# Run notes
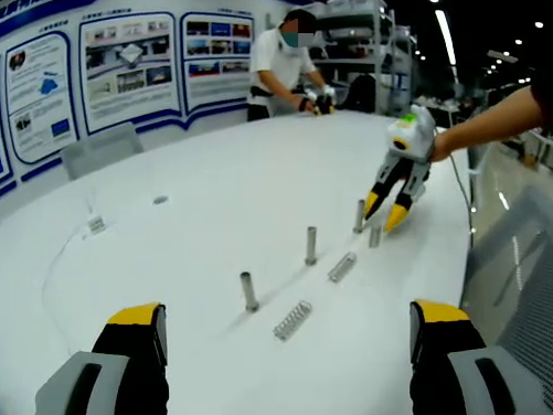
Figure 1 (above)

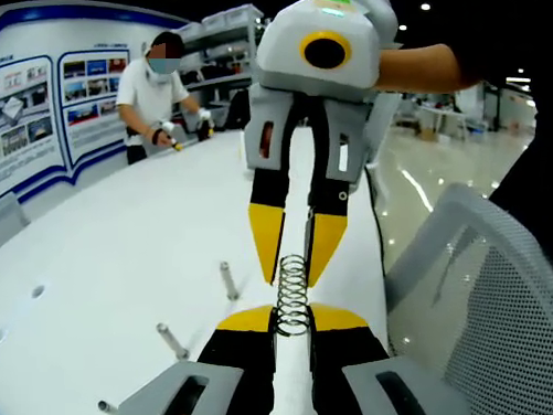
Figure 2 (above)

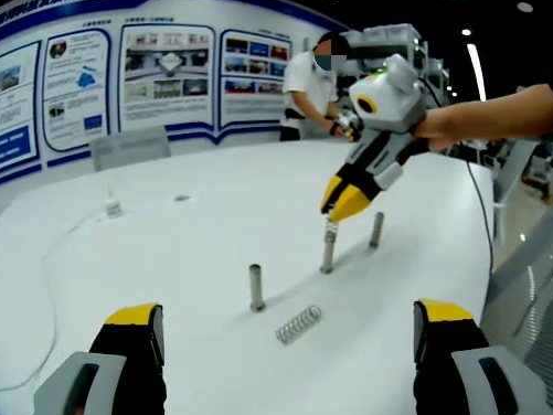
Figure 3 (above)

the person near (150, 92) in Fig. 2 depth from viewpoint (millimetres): 1148
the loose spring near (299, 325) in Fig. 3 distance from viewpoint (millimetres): 214
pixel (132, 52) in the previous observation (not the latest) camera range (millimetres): 1872
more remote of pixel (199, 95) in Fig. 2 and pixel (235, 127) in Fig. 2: pixel (199, 95) in Fig. 2
